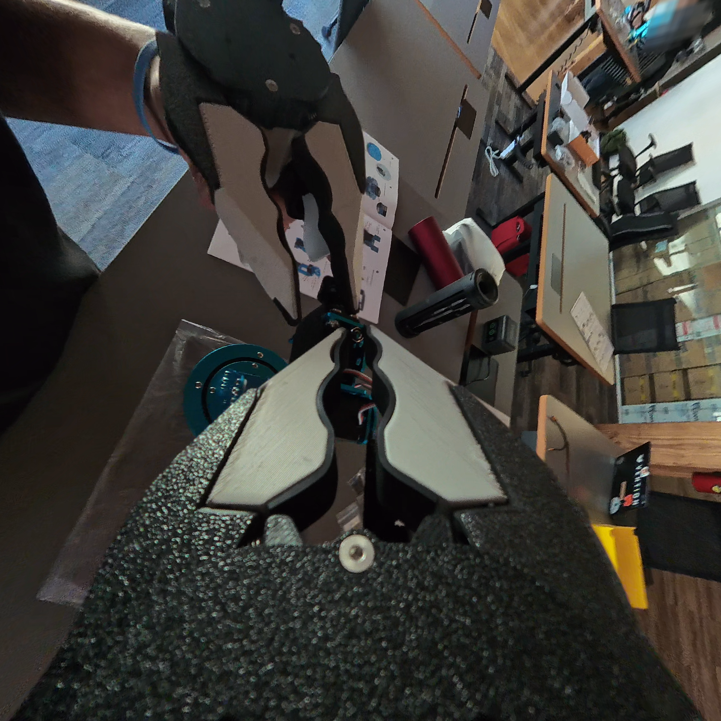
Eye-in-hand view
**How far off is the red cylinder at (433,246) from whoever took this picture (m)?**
0.602 m

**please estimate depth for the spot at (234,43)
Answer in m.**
0.141 m

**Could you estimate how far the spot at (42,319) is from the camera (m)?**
0.280 m

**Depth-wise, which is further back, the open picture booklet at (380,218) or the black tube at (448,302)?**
the open picture booklet

